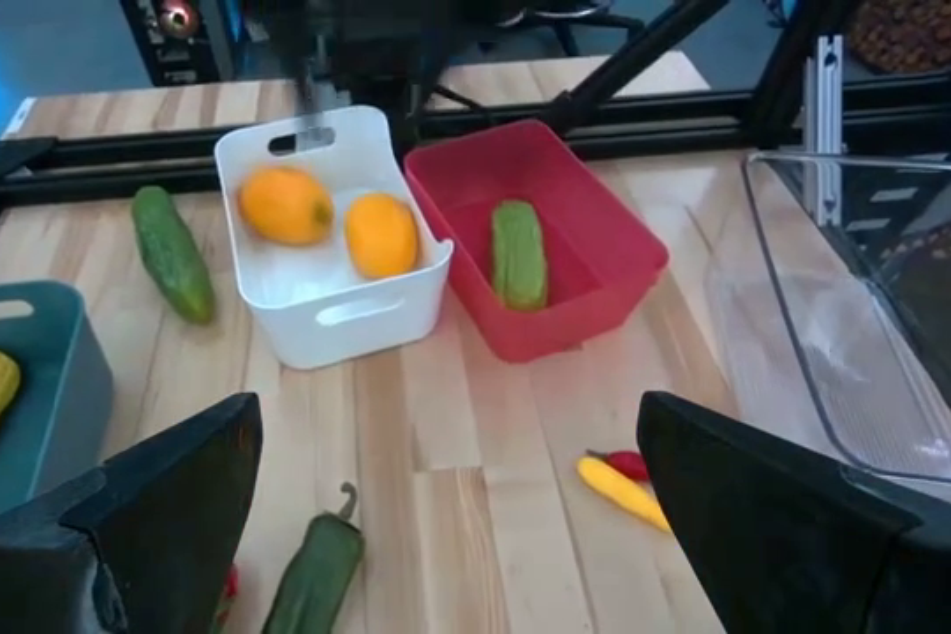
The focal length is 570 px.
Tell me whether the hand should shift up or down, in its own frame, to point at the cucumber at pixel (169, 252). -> down
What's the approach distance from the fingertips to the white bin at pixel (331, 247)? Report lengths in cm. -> 37.3 cm
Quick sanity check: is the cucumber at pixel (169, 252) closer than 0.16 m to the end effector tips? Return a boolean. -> false
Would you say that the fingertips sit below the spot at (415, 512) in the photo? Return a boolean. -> false
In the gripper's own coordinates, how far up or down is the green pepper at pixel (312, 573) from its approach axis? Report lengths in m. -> 0.168 m down
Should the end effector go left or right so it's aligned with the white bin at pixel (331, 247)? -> left
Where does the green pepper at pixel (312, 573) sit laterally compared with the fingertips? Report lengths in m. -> 0.056 m left
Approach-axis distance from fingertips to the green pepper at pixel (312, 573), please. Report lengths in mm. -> 138 mm
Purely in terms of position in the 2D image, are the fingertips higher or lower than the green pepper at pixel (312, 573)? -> higher
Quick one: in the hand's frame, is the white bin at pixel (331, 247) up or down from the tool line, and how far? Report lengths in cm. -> 4.8 cm down
